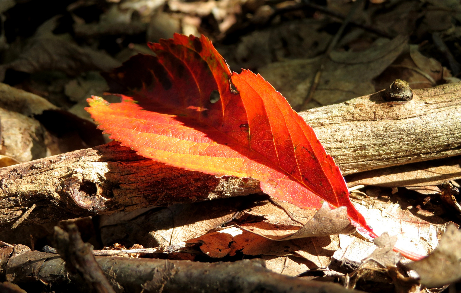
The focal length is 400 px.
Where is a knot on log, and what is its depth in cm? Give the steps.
Location: (84, 195)
Edges: (64, 184), (106, 207)
Size in pixels = √((106 − 64)² + (207 − 184)²) = 48 px
Physical size ≈ 1.2 cm
Depth = focal length × physical size / size in pixels = 400 × 1.2 / 48 = 10.0 cm
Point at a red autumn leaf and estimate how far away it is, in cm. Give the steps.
Location: (218, 124)
Edges: (107, 73), (372, 232)
Size in pixels = √((372 − 107)² + (232 − 73)²) = 309 px
Physical size ≈ 8.2 cm
Depth = focal length × physical size / size in pixels = 400 × 8.2 / 309 = 10.6 cm
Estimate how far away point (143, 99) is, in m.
0.127
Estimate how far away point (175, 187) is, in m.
0.109
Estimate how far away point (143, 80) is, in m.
0.130
